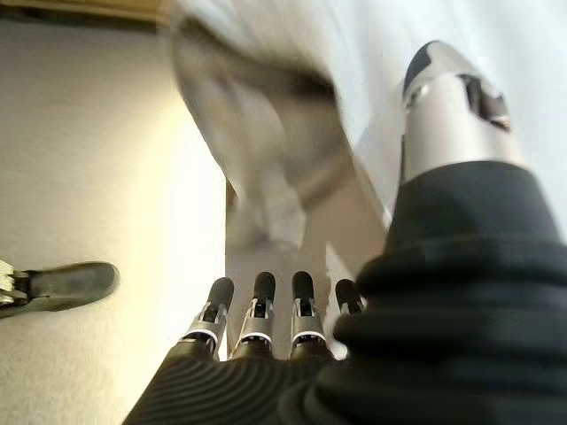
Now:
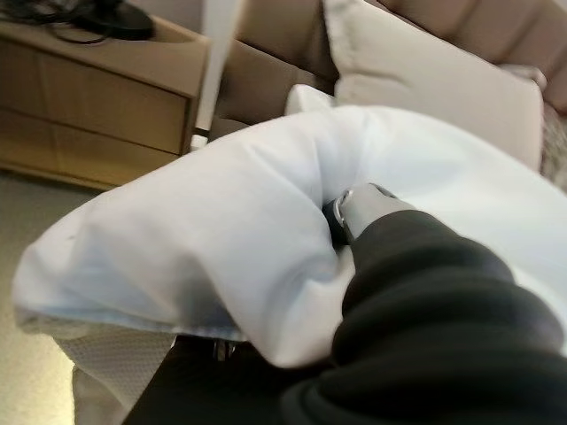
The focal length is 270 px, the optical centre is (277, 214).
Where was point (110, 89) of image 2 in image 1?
out of view
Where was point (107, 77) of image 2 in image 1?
out of view
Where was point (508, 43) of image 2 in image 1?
out of view
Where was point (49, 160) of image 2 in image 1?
out of view
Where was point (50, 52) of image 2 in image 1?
out of view
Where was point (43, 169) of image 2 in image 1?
out of view
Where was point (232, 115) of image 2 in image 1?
out of view
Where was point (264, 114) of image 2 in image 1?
out of view
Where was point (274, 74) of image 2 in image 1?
out of view
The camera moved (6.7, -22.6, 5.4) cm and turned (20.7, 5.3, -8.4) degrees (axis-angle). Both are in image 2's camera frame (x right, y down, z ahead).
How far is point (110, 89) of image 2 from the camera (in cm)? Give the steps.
In image 1: out of view, so can't triangulate
Estimated depth: about 48.9 cm
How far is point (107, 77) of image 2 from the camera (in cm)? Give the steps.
In image 1: out of view, so can't triangulate
Estimated depth: about 47.5 cm
